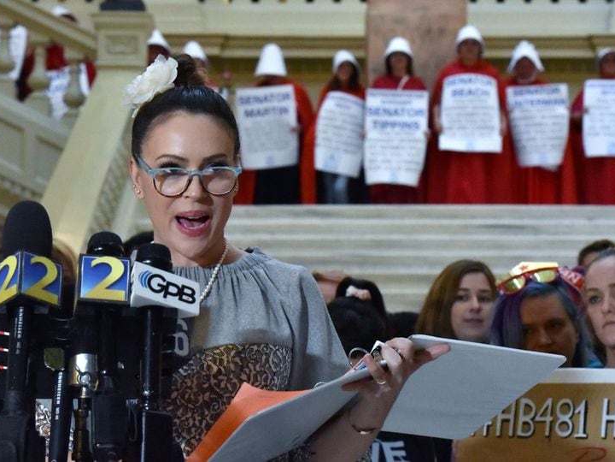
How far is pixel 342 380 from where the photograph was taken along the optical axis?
3.14 meters

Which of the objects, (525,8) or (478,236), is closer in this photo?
(478,236)

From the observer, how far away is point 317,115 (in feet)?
44.2

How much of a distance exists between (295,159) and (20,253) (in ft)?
36.0

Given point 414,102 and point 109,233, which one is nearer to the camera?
point 109,233

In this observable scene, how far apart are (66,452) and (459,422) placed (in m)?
1.10

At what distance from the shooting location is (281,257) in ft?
33.7

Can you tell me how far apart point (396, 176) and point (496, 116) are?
3.16 feet

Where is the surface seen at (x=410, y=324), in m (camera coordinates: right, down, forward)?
(0.45, 0.41, 6.95)

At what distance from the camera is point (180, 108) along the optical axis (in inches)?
138

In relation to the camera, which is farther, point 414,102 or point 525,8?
point 525,8

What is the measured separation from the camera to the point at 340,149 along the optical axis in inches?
521

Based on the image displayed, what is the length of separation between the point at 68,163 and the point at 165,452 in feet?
27.3

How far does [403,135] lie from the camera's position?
1296cm

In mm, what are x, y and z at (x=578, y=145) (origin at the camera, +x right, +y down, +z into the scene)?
(2428, -761, 14091)

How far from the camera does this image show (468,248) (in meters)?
10.7

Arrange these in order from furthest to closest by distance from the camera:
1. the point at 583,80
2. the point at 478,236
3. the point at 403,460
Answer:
1. the point at 583,80
2. the point at 478,236
3. the point at 403,460

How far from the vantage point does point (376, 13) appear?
49.7 feet

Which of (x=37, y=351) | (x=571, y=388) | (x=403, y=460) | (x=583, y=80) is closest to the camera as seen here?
(x=37, y=351)

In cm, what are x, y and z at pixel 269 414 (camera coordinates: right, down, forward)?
(-7, 36, 308)

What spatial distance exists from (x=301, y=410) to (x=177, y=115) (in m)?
0.75

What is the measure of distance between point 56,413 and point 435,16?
12.5 meters

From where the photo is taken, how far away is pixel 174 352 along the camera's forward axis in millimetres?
3085
